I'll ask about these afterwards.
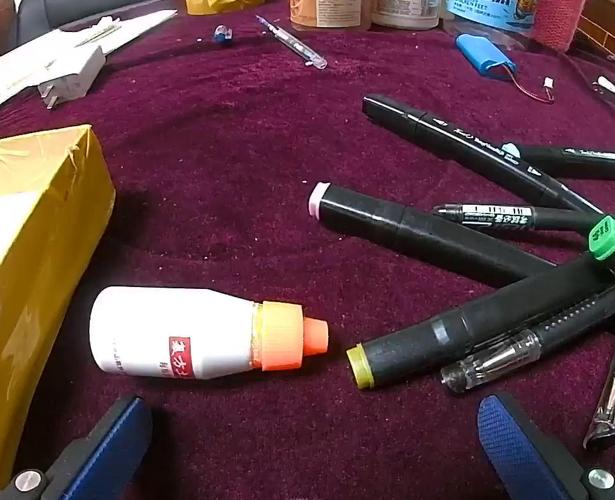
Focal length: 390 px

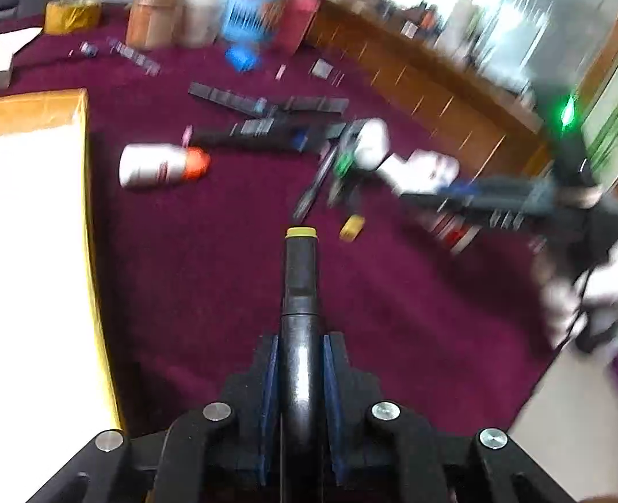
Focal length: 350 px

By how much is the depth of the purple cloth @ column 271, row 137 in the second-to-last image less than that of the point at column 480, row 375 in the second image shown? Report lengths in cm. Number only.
4.0
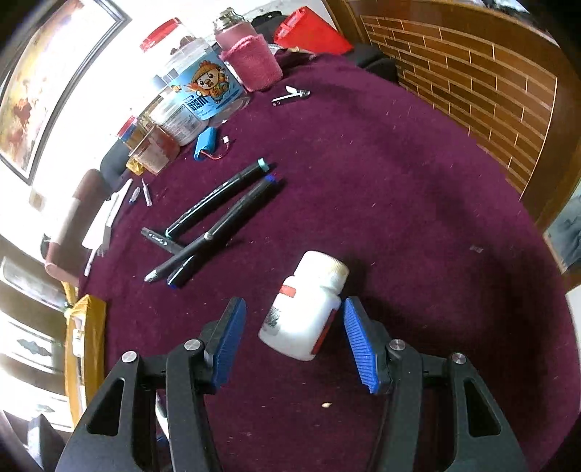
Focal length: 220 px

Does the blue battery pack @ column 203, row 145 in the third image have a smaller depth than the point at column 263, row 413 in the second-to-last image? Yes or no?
no
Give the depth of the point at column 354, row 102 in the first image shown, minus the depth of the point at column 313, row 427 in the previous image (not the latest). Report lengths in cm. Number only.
13.2
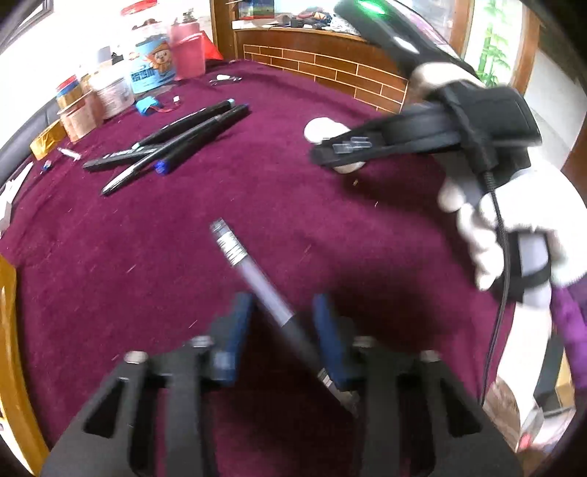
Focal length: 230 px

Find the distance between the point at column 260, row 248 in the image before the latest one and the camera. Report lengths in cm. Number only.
17.9
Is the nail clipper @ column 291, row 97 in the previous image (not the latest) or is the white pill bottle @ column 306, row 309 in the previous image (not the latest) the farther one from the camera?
nail clipper
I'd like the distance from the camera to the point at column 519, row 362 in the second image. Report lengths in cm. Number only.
26.7
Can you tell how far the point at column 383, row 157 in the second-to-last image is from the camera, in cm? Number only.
16.0
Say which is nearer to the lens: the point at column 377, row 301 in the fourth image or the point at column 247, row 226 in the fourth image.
point at column 377, row 301 in the fourth image
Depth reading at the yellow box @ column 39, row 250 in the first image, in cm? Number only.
11.2
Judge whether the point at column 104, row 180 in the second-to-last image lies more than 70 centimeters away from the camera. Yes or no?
yes
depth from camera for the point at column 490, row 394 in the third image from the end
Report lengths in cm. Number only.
23.1
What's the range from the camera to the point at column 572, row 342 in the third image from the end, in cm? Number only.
23.0
